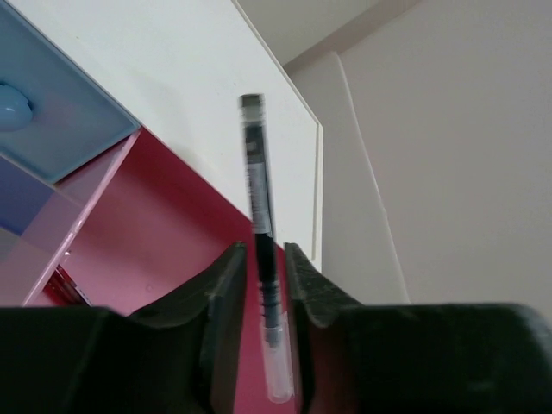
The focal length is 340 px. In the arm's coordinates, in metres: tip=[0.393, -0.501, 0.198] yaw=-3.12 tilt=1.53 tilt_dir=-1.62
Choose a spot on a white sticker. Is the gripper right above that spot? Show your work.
White sticker: pixel (255, 170)
Going straight down, the gripper lands at: (265, 248)
Error right in the picture ≈ -0.022 m
Error up in the picture ≈ 0.023 m
Picture right, in the arm's axes = (cos(yaw), sin(yaw)) = (cos(-3.12), sin(-3.12)) = (-1.000, -0.022)
Picture up, in the arm's axes = (-sin(yaw), cos(yaw)) = (0.022, -1.000)
Move = error right × picture right + error up × picture up = -0.022 × (-1.000, -0.022) + 0.023 × (0.022, -1.000) = (0.023, -0.023) m
Target = tip + move = (0.393, -0.501) + (0.023, -0.023) = (0.416, -0.524) m
Length of the move = √(0.023² + (-0.023)²) = 0.033 m
Lined up (within 0.02 m)? 0.033 ≥ 0.02, so no
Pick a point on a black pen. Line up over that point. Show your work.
Black pen: pixel (274, 338)
Going straight down, the gripper lands at: (265, 248)
Error right in the picture ≈ 0.026 m
Error up in the picture ≈ -0.032 m
Picture right, in the arm's axes = (cos(yaw), sin(yaw)) = (cos(-3.12), sin(-3.12)) = (-1.000, -0.022)
Picture up, in the arm's axes = (-sin(yaw), cos(yaw)) = (0.022, -1.000)
Move = error right × picture right + error up × picture up = 0.026 × (-1.000, -0.022) + (-0.032) × (0.022, -1.000) = (-0.027, 0.031) m
Target = tip + move = (0.393, -0.501) + (-0.027, 0.031) = (0.366, -0.470) m
Length of the move = √((-0.027)² + 0.031²) = 0.041 m
Lined up to begin with (within 0.02 m)? 0.041 ≥ 0.02, so no
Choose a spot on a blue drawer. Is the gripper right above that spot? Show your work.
Blue drawer: pixel (78, 121)
Going straight down, the gripper lands at: (265, 248)
Error right in the picture ≈ -0.075 m
Error up in the picture ≈ 0.041 m
Picture right, in the arm's axes = (cos(yaw), sin(yaw)) = (cos(-3.12), sin(-3.12)) = (-1.000, -0.022)
Picture up, in the arm's axes = (-sin(yaw), cos(yaw)) = (0.022, -1.000)
Move = error right × picture right + error up × picture up = -0.075 × (-1.000, -0.022) + 0.041 × (0.022, -1.000) = (0.076, -0.039) m
Target = tip + move = (0.393, -0.501) + (0.076, -0.039) = (0.469, -0.540) m
Length of the move = √(0.076² + (-0.039)²) = 0.085 m
Lined up (within 0.02 m)? 0.085 ≥ 0.02, so no
